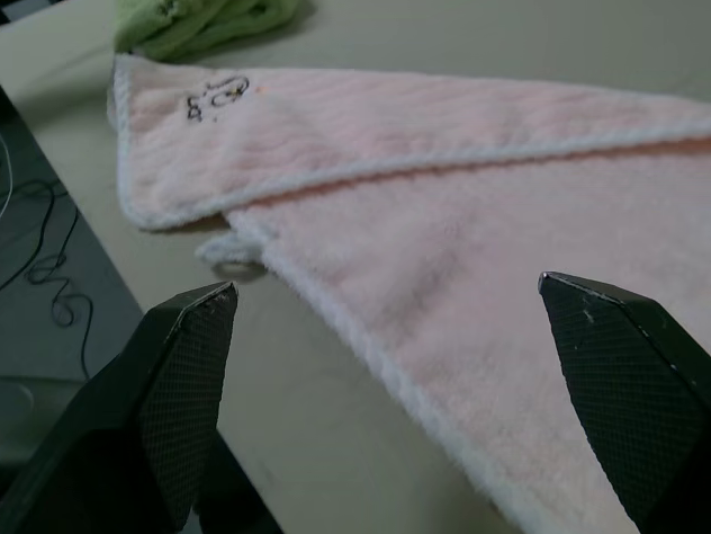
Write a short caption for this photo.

Robot gripper over a partly folded pink towel

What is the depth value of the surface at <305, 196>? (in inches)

Approx. 8.9 inches

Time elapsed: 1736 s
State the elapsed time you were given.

1736 s

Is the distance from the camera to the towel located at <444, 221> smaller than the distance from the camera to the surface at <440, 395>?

No

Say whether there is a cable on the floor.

Yes, a dark, tangled cable lies on the floor at the left.

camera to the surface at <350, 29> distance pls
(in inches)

Approx. 14.1 inches

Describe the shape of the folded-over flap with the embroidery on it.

It is a long, narrow strip with rounded corners at its embroidered end.

